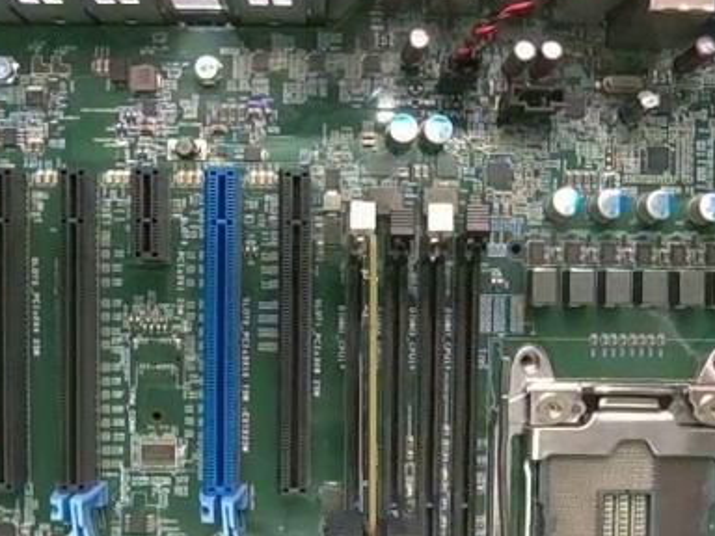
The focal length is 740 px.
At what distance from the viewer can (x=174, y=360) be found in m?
0.21

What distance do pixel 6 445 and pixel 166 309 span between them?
58 mm

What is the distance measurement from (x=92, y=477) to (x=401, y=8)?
0.16m

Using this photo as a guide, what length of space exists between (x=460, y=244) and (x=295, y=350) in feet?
0.18

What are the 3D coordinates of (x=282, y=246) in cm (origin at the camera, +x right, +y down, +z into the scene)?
(-2.1, -0.6, 20.6)

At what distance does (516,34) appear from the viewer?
0.21 metres

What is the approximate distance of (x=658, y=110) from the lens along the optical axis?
0.703 feet

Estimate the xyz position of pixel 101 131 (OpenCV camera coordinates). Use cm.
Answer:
(-7.3, -3.9, 21.0)

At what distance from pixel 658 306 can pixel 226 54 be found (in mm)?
143

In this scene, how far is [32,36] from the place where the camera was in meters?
0.21

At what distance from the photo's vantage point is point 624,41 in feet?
0.69

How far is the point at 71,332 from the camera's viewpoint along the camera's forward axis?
0.20 m

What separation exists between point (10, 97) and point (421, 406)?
0.15 m

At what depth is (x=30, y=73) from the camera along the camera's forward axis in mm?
209

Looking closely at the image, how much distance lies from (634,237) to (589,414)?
5.2 cm

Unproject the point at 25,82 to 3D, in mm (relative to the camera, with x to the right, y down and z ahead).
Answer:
(-95, -53, 209)

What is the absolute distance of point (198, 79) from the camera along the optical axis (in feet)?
0.69

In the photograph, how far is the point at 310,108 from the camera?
0.21 meters
